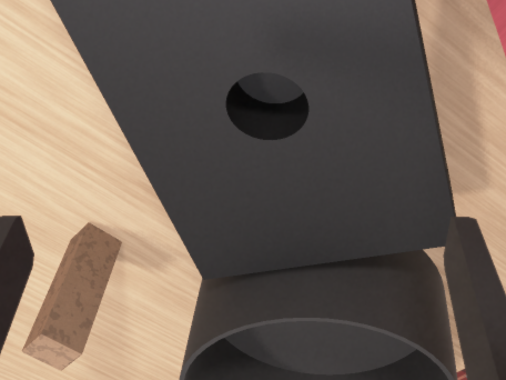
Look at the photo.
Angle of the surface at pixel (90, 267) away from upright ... 0 deg
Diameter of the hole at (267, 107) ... 24 mm
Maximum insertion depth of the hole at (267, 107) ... 19 mm
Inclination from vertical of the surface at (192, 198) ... 90 deg
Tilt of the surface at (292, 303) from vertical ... 0 deg
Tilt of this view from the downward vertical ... 44 deg
